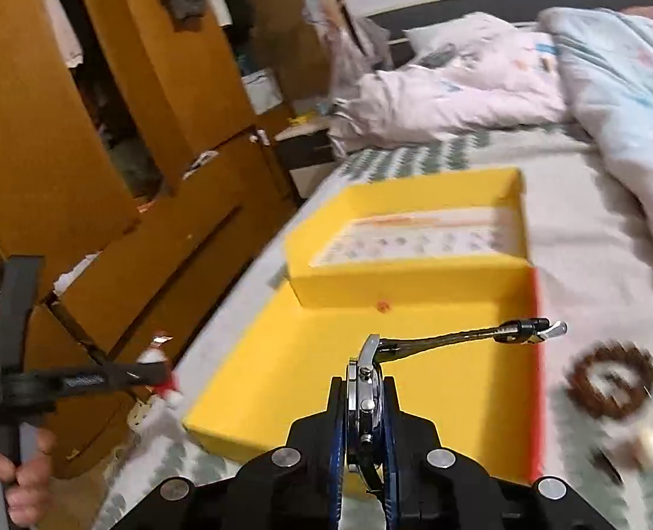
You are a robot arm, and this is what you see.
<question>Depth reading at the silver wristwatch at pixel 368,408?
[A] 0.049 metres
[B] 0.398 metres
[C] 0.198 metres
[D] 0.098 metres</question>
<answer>[D] 0.098 metres</answer>
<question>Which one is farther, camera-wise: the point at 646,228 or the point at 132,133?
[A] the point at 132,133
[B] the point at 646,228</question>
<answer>[A] the point at 132,133</answer>
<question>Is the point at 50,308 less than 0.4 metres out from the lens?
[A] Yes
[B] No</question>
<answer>[B] No</answer>
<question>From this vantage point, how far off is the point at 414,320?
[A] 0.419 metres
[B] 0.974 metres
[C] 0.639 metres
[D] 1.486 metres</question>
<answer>[A] 0.419 metres</answer>
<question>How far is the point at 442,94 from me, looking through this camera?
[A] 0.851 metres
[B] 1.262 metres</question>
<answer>[A] 0.851 metres</answer>
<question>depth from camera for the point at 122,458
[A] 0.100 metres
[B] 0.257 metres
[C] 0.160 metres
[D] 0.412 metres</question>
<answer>[D] 0.412 metres</answer>
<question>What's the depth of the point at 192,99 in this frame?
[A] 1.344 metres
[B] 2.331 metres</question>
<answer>[A] 1.344 metres</answer>
